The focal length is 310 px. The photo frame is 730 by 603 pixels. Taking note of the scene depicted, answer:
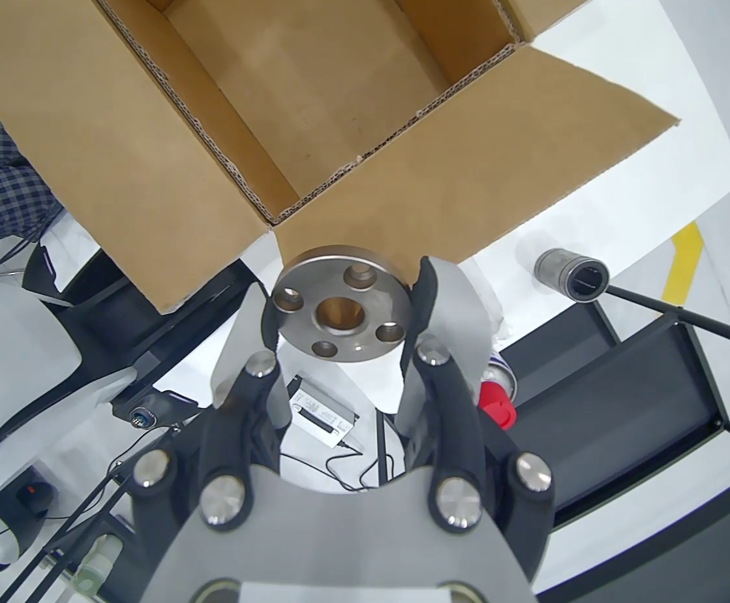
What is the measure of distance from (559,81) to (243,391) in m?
0.23

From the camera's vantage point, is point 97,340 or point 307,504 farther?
point 97,340

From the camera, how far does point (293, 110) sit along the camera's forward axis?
0.35 metres

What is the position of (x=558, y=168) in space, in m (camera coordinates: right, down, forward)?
(0.100, -0.069, 0.158)

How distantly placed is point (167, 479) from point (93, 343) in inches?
29.79

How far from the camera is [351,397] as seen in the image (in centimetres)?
117.4

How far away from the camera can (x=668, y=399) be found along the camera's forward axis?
2.395 ft

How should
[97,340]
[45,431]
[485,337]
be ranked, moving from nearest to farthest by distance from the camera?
[485,337], [45,431], [97,340]

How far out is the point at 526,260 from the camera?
16.34 inches

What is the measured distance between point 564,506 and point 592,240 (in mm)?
787

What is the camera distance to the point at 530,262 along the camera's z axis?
41.6 cm

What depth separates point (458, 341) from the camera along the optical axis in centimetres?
9.4

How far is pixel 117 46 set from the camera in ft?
0.67

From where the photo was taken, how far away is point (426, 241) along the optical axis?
0.18m

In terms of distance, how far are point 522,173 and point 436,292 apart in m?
0.12

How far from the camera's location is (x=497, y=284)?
16.83 inches

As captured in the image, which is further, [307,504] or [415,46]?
[415,46]

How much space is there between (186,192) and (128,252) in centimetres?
7.0

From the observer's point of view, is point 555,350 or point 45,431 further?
point 555,350

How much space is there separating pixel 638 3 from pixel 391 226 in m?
0.44

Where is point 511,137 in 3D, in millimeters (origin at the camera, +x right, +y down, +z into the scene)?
(86, -97, 179)

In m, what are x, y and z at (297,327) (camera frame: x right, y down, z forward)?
(-0.027, 0.010, 0.120)

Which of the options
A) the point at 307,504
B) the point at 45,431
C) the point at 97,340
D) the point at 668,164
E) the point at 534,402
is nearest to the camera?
the point at 307,504
